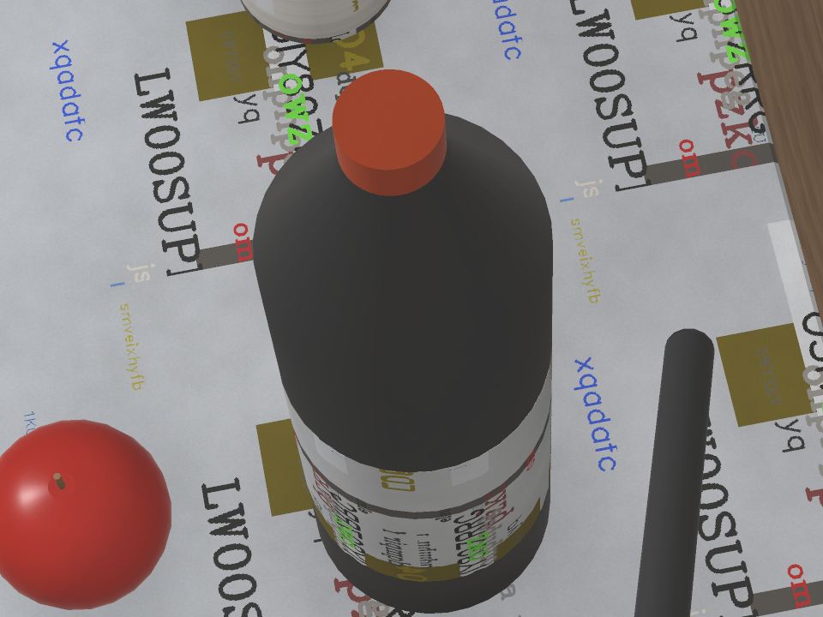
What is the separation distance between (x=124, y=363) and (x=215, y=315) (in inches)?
1.56

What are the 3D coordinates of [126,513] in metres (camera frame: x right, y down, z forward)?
(-0.100, 0.072, 0.929)

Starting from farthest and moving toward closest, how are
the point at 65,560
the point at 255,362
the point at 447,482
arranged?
the point at 255,362 → the point at 65,560 → the point at 447,482

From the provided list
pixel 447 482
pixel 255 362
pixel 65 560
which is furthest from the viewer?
pixel 255 362

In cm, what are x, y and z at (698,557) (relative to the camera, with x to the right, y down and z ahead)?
(10.6, 9.2, 97.2)

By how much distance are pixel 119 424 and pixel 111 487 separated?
76mm

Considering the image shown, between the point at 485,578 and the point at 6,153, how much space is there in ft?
0.878

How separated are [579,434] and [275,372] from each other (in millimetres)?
118

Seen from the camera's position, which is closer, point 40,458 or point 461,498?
point 461,498

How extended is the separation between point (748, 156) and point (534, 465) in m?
0.209

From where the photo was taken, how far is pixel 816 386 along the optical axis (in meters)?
0.996

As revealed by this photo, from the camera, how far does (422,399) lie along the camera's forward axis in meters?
0.768

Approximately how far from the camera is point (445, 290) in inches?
28.98

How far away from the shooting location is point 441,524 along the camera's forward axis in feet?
2.869

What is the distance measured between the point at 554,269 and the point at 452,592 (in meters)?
0.144

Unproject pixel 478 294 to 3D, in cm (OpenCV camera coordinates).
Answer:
(1.9, -0.4, 74.3)

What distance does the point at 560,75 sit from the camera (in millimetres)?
1053

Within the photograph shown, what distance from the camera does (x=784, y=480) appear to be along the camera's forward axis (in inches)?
38.66

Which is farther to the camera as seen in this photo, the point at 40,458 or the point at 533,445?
the point at 40,458

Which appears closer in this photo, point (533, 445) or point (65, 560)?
point (533, 445)

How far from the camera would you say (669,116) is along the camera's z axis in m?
1.043

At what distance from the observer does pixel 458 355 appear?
75.1 cm

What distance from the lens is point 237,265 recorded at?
3.367 ft
